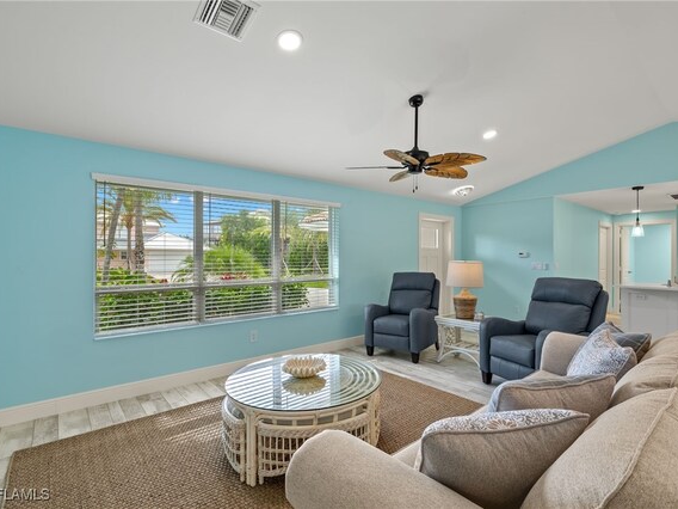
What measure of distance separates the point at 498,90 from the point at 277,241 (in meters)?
2.79

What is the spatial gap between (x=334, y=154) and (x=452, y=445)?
345 centimetres

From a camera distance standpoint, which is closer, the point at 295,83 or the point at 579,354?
the point at 579,354

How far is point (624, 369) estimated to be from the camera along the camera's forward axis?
152 centimetres

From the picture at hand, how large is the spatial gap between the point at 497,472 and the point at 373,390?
1.37 metres

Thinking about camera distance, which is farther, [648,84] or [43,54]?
[648,84]

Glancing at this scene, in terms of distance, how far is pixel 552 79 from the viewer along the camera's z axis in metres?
3.03

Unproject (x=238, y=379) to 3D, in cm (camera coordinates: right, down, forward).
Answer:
(-67, 84, 241)

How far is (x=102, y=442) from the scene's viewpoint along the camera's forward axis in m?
2.46

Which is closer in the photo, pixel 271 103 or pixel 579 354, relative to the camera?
pixel 579 354

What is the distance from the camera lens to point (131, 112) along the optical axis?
2.82m

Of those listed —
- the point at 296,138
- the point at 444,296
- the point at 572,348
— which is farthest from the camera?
the point at 444,296

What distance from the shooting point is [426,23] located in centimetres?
225

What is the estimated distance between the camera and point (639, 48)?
106 inches

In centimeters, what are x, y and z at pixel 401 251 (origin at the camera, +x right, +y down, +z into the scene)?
(100, -5, 563)

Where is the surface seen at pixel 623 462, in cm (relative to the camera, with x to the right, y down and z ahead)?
(54, 39, 65)

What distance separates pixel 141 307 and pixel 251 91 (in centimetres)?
221

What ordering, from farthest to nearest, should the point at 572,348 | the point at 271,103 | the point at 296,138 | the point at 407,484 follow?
the point at 296,138, the point at 271,103, the point at 572,348, the point at 407,484

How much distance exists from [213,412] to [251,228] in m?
1.97

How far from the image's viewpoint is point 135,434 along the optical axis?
2570mm

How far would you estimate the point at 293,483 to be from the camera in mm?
1033

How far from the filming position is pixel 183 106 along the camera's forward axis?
9.31ft

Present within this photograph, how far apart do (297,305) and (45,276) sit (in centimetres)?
247
